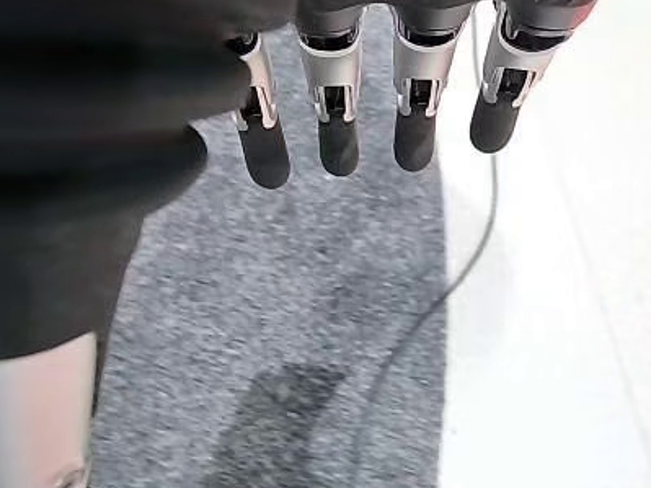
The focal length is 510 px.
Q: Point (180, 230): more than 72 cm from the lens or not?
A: No
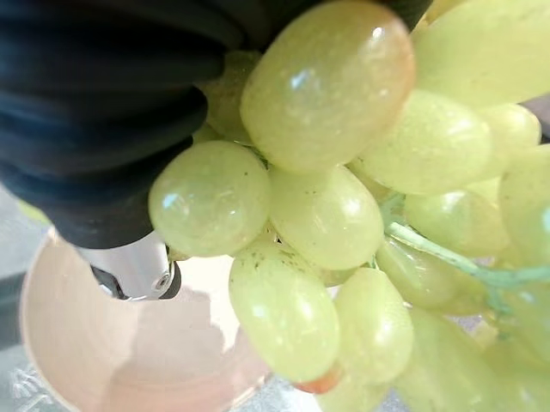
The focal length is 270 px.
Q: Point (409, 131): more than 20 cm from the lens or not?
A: No
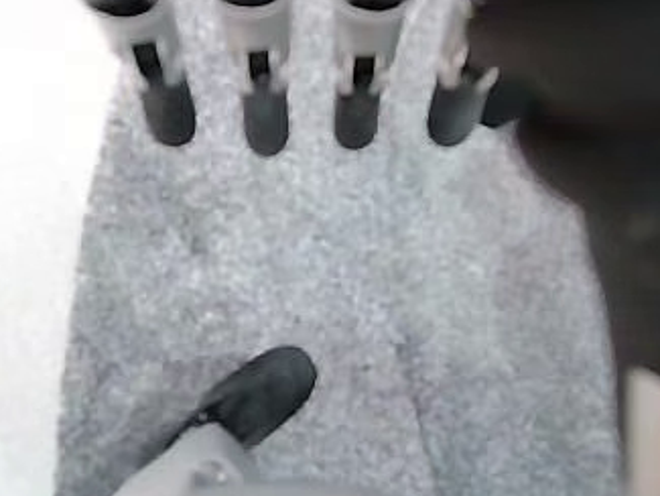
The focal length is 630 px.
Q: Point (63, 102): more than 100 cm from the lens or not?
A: No
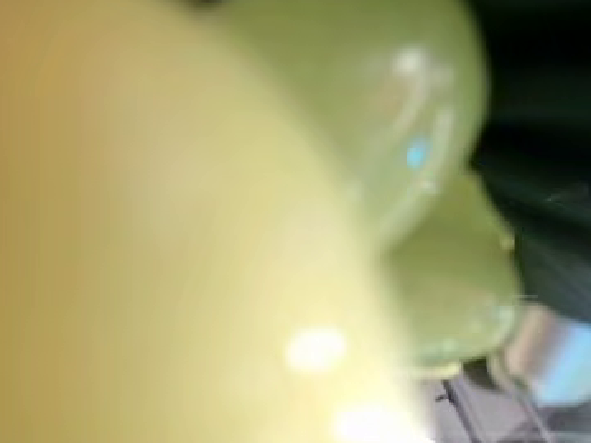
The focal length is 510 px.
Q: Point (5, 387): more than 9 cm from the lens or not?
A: No
